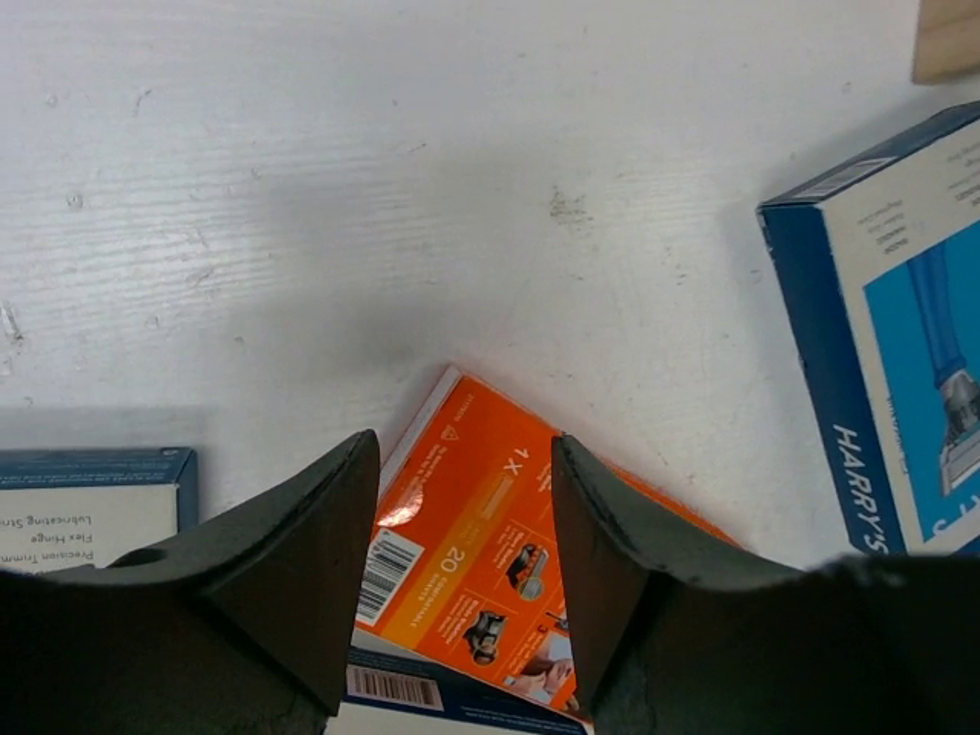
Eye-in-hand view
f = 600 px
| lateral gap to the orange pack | Left by 0.4 cm. |
